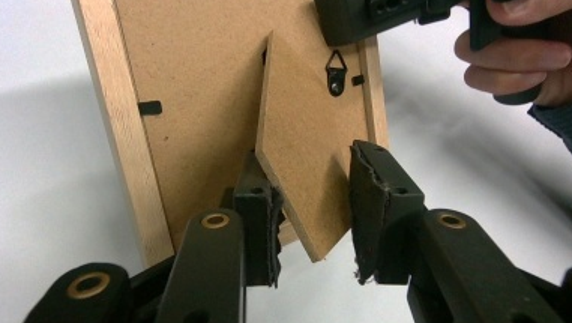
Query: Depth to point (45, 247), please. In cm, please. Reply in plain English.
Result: In camera coordinates, point (45, 247) has a depth of 12.5 cm.
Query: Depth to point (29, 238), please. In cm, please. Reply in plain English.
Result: In camera coordinates, point (29, 238) has a depth of 12.4 cm.
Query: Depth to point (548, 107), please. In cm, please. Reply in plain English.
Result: In camera coordinates, point (548, 107) has a depth of 20.7 cm.
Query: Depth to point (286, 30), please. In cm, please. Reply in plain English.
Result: In camera coordinates, point (286, 30) has a depth of 15.0 cm.
